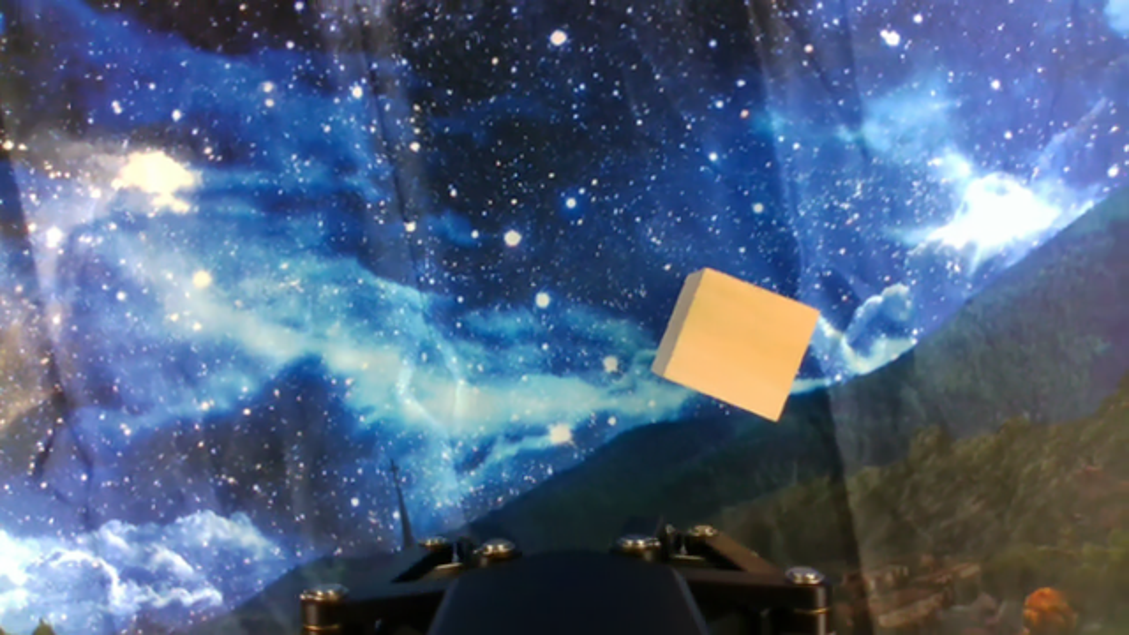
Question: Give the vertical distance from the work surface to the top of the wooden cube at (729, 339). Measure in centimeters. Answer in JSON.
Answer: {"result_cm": 5.7}

